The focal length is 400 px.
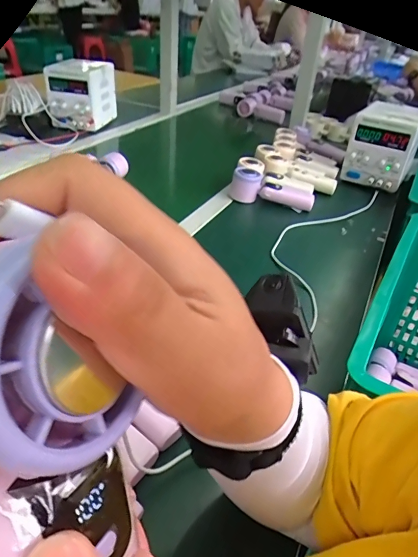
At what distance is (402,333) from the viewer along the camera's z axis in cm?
84.4

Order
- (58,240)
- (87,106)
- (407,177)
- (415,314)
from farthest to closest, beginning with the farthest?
1. (87,106)
2. (407,177)
3. (415,314)
4. (58,240)

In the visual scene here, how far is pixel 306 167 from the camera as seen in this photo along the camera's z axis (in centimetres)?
93.1

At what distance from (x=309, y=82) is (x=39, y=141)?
32.55 inches

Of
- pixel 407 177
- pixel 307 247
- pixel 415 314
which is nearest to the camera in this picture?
pixel 307 247

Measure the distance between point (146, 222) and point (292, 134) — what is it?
1035 millimetres

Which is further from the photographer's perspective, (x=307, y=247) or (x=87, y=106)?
(x=87, y=106)

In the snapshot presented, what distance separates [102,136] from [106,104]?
0.108 meters

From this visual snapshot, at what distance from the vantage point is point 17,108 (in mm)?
1022

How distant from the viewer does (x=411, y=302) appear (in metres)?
0.802

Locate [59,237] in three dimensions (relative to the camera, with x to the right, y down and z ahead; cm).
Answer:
(-3.0, -0.8, 8.0)

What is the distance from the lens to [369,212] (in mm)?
804

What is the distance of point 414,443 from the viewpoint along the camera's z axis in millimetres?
216

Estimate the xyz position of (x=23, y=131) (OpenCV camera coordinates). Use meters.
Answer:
(-0.475, -0.376, 1.016)

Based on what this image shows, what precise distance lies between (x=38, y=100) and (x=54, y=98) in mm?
44

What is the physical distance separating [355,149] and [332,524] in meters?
0.849

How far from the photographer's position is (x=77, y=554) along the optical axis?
0.099 metres

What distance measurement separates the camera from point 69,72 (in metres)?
1.052

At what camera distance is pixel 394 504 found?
0.696 ft

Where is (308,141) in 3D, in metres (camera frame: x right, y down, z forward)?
(0.270, -0.373, 1.081)

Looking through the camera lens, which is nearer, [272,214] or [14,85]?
[272,214]

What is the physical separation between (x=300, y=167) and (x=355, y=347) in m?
0.611

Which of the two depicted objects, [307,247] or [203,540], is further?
[307,247]
